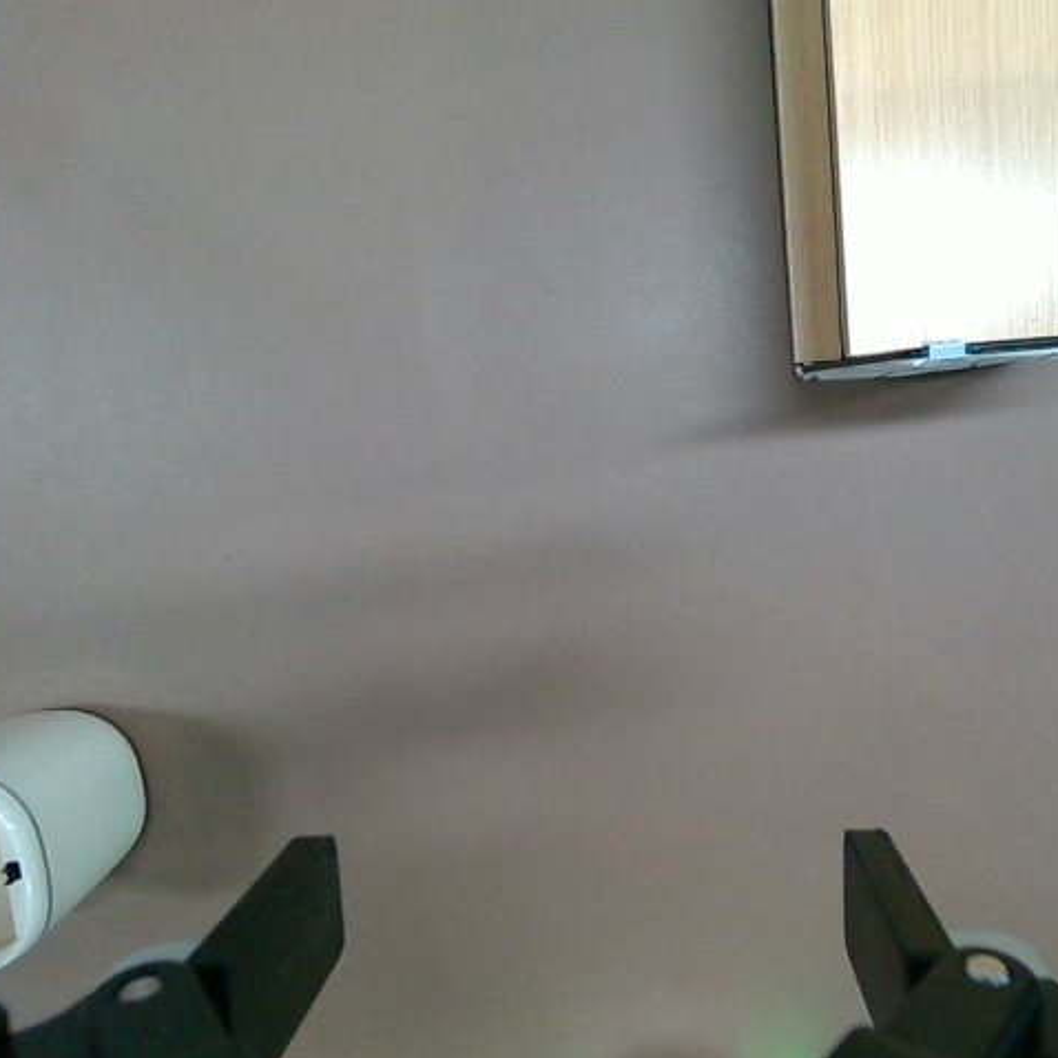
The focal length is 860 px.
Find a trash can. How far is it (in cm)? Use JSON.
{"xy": [40, 802], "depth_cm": 52.5}
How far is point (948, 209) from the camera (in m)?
0.436
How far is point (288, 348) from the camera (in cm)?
59.0
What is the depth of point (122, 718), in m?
0.628
